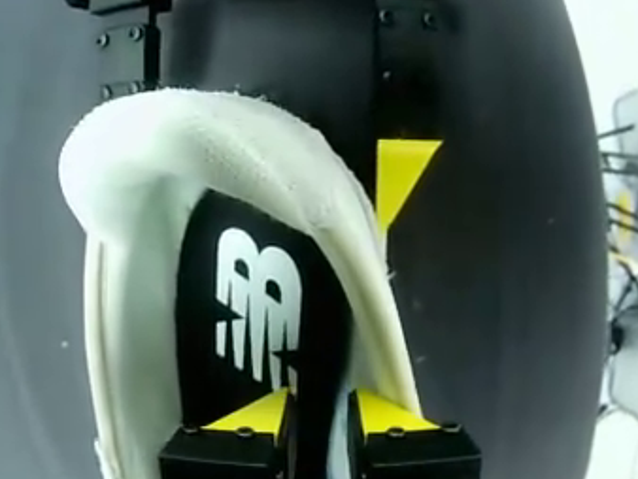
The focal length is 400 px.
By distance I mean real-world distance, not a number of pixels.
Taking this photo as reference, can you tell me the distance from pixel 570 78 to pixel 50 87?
275 millimetres

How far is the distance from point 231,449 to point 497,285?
13.3cm

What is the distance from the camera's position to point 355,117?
6.45 inches

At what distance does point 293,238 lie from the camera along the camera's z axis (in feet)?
0.42

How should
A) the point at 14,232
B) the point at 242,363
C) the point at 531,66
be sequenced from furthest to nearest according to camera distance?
the point at 14,232
the point at 531,66
the point at 242,363

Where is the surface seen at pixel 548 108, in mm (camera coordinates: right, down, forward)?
(108, -62, 158)

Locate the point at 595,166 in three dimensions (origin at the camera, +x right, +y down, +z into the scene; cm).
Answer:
(13.4, -3.6, 15.8)

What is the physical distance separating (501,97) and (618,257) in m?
0.83

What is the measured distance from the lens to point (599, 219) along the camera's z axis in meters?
0.16

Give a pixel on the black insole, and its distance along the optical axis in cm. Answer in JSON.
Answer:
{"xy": [259, 308], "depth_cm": 13.0}

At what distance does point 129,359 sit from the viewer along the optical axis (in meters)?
0.09

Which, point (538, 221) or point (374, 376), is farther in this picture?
point (538, 221)

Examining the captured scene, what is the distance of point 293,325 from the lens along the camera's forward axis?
0.426 ft

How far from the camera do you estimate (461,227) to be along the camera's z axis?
0.536ft

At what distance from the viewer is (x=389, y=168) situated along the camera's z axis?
0.12 meters

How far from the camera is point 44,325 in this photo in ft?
0.59

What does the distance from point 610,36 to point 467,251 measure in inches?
47.49

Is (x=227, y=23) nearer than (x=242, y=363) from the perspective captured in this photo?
No
